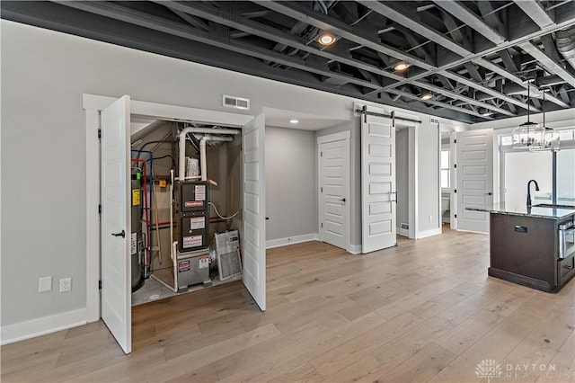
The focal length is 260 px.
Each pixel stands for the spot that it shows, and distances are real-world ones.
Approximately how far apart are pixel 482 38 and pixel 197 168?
12.4 feet

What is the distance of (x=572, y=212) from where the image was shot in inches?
130

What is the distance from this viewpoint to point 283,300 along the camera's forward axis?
290cm

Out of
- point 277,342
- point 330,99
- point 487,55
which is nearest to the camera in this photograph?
point 277,342

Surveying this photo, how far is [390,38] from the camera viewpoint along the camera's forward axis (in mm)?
3018

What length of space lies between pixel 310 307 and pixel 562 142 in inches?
246

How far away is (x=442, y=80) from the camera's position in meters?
4.08

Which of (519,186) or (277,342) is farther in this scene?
(519,186)

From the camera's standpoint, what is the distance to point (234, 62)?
3.18 m

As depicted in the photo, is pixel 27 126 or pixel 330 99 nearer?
pixel 27 126

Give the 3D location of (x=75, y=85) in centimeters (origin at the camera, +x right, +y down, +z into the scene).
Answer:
(-203, -101, 244)

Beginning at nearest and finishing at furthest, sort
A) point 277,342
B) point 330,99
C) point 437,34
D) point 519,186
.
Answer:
1. point 277,342
2. point 437,34
3. point 330,99
4. point 519,186

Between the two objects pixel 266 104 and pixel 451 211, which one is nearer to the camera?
pixel 266 104

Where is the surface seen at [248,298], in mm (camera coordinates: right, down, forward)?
(-453, 1245, 2961)

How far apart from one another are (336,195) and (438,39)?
2.99 m

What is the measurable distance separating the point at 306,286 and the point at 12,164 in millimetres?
3191

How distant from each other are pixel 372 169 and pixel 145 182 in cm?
377

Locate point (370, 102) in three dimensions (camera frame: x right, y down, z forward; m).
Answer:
(1.55, -1.67, 4.77)

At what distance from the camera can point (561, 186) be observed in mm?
5391

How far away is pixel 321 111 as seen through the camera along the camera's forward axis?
4.14 metres

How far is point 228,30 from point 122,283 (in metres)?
2.62

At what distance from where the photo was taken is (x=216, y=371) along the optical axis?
183 cm

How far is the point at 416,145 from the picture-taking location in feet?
18.1
